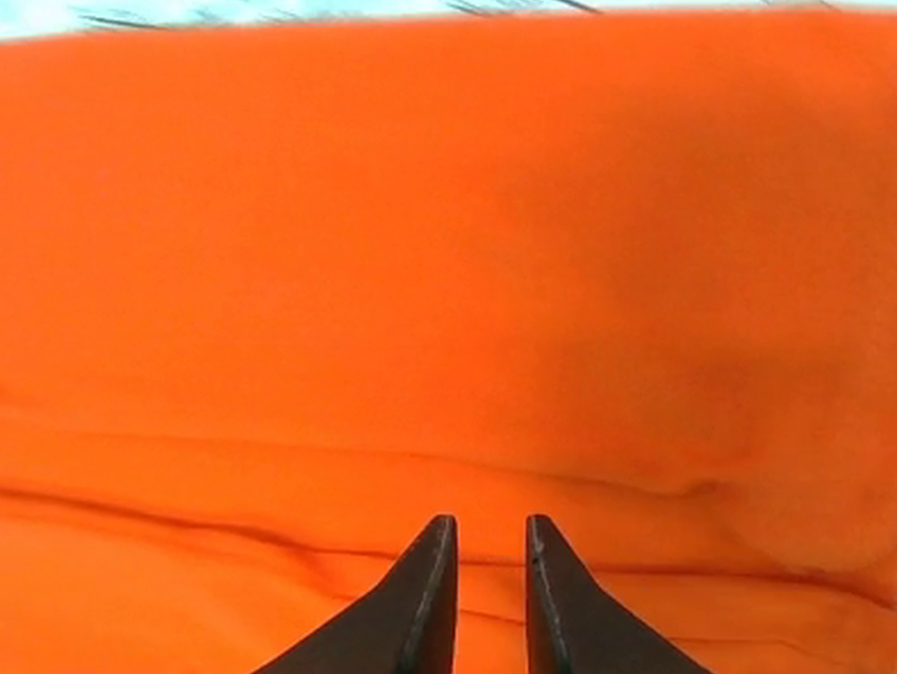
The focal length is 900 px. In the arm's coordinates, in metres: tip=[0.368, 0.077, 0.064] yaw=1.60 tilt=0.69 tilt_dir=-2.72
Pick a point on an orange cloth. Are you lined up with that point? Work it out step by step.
Orange cloth: at (155, 319)
Going straight down, the gripper lands at: (562, 455)
Gap right in the image ~ -0.102 m
Gap up in the image ~ 0.026 m
Image right, in the arm's axes = (cos(yaw), sin(yaw)) = (cos(1.60), sin(1.60)) = (-0.029, 1.000)
Image up, in the arm's axes = (-sin(yaw), cos(yaw)) = (-1.000, -0.029)
Move = gap right * image right + gap up * image up = -0.102 * (-0.029, 1.000) + 0.026 * (-1.000, -0.029) = (-0.023, -0.103) m
Goal = tip + move = (0.368, 0.077) + (-0.023, -0.103) = (0.345, -0.026) m
Length of the move = sqrt((-0.023)**2 + (-0.103)**2) = 0.106 m
Lined up (within 0.02 m)? 0.106 >= 0.02, so no
